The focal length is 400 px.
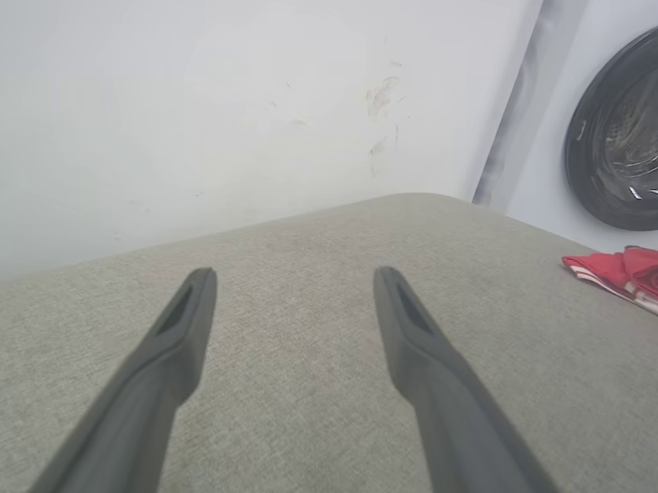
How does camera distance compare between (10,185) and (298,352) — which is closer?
(298,352)

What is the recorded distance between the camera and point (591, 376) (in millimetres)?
257

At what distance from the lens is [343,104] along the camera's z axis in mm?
653

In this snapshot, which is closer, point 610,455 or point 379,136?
point 610,455

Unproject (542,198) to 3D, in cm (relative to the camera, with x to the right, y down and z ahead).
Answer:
(52.9, -12.1, 101.3)

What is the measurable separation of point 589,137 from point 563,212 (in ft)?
0.653

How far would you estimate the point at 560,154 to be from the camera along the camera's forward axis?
94.9 cm

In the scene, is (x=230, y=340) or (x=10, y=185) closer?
(x=230, y=340)

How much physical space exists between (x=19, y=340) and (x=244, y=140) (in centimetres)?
40.0

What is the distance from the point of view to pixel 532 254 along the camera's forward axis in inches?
17.00

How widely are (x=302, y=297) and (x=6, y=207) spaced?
32.5 centimetres

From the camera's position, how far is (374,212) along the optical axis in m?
0.488

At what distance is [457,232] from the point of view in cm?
45.8

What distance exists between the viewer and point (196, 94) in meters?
0.475

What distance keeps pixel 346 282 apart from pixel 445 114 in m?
0.665

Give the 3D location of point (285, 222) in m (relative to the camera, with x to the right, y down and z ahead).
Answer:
(-0.046, -0.026, 0.425)

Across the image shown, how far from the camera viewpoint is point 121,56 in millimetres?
399
